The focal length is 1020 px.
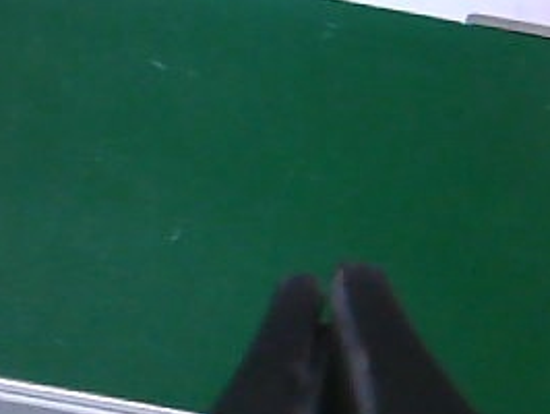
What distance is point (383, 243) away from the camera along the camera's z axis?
0.316 m

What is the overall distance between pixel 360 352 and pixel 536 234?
0.239m

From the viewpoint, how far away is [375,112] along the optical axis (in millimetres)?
334

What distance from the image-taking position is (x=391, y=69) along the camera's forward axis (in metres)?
0.340

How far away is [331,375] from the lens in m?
0.091

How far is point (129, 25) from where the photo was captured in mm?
340

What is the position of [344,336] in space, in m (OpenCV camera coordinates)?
(0.006, 0.012, 0.097)

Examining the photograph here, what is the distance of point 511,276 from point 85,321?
127 mm

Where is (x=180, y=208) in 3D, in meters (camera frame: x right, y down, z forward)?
(-0.029, 0.000, 0.316)

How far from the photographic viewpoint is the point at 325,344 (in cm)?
9.6

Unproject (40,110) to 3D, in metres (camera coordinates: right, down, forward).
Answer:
(-0.074, -0.031, 0.325)

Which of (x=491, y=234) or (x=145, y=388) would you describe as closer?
(x=145, y=388)

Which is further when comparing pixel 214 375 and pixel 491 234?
pixel 491 234

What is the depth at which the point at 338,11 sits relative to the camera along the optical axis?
348 mm

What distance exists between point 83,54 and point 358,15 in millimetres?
94

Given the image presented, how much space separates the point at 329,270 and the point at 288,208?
23mm

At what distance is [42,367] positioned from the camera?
294mm

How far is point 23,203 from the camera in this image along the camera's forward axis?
31.2cm

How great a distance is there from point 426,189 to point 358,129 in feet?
0.097
